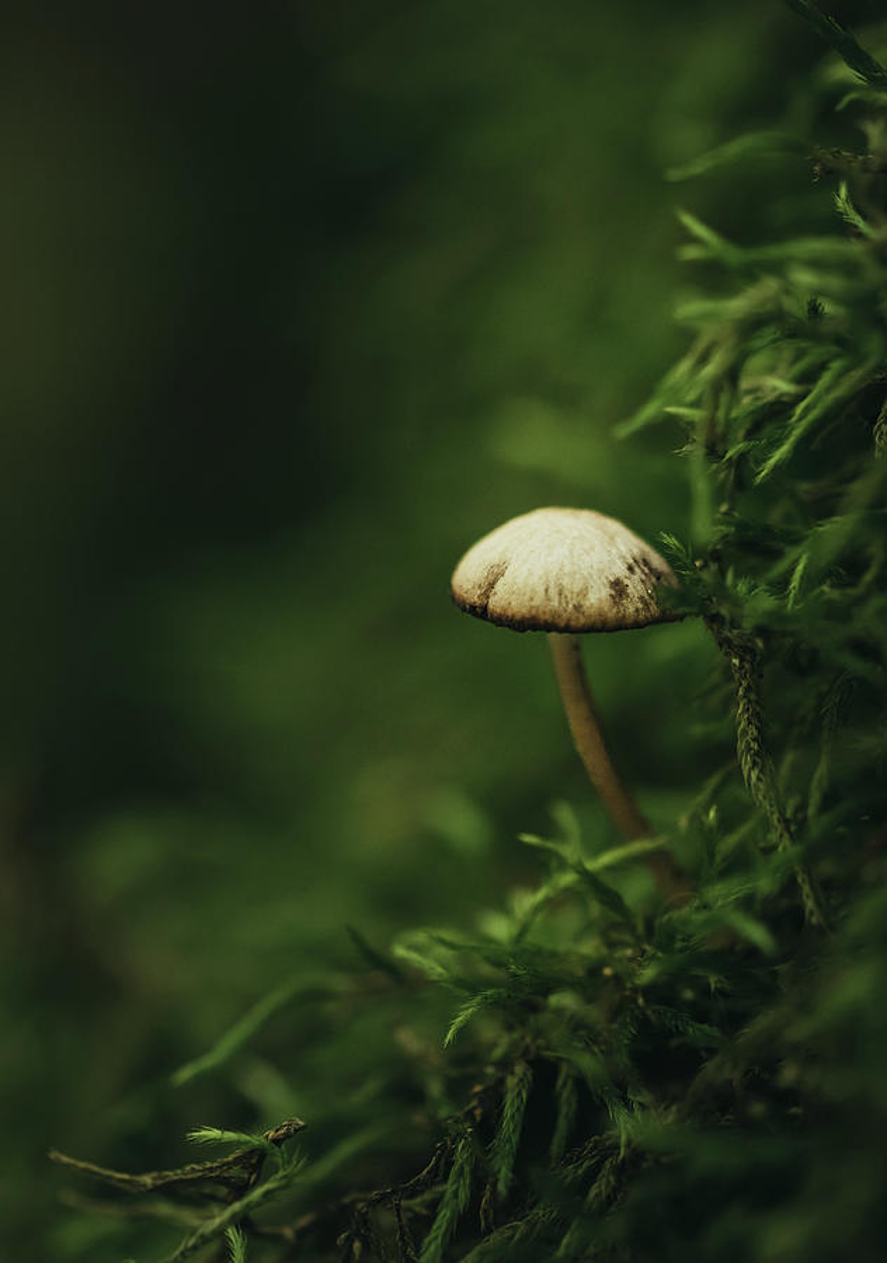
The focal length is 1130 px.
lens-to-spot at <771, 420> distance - 11 centimeters
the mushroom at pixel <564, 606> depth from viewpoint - 10 centimeters
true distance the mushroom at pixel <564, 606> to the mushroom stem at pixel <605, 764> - 2 centimeters
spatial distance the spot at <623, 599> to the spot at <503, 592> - 1 centimeter
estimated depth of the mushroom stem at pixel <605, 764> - 12 centimeters
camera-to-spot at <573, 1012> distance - 11 centimeters
